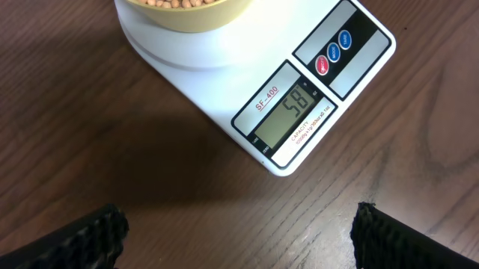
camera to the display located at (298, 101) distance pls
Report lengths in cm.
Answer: Around 18.8 cm.
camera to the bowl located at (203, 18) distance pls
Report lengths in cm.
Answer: Around 14.5 cm.
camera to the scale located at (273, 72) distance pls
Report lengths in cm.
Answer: Around 18.8 cm.
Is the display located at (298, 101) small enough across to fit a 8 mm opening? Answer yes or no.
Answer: No.
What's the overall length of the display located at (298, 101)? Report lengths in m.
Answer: Around 0.052 m.
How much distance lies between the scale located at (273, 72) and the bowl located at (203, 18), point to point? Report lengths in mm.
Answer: Around 67 mm.
